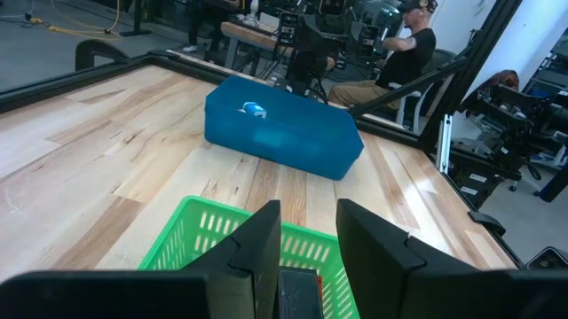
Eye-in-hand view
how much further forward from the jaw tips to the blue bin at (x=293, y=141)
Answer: 34 centimeters
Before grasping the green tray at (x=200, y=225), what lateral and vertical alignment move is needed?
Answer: Left 9 centimeters and down 9 centimeters
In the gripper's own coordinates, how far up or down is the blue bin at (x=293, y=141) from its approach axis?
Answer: Down 7 centimeters
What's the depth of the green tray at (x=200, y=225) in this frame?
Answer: 26 centimeters
